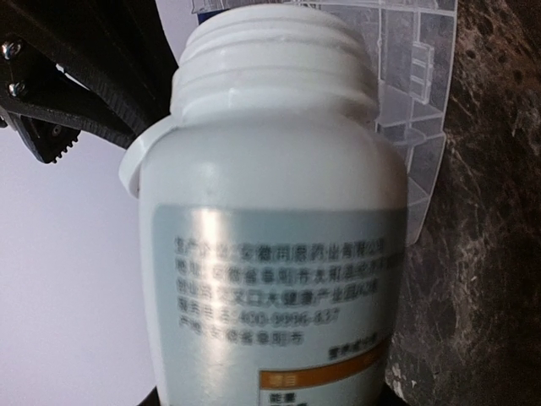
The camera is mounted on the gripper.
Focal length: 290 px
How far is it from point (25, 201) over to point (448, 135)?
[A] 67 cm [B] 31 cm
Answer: A
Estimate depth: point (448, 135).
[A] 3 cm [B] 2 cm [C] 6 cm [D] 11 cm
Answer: C
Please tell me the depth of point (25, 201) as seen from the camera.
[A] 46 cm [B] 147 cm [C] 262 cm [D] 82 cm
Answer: A
